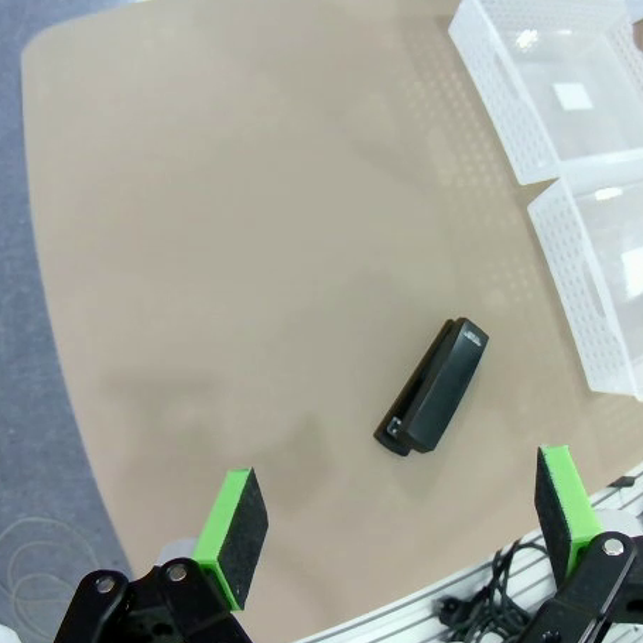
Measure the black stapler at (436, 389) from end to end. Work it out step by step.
Real size ~ 12.0 cm
Edges: (396, 452), (477, 326)
Apparent size = sqrt((477 - 396)**2 + (452 - 326)**2) = 150 px
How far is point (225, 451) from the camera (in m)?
0.376
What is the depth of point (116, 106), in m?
0.389
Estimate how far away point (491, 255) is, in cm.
45.7
